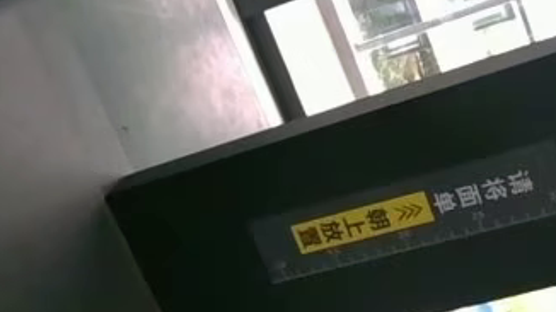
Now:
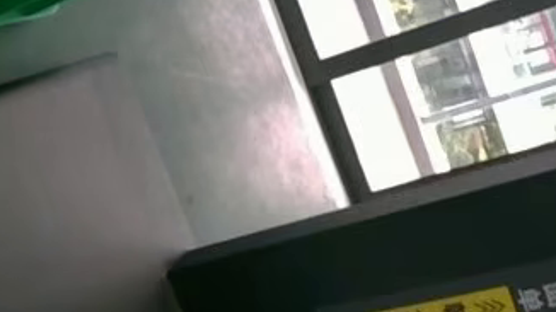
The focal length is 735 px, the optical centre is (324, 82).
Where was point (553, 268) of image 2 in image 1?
[464, 172]
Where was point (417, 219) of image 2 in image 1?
[340, 133]
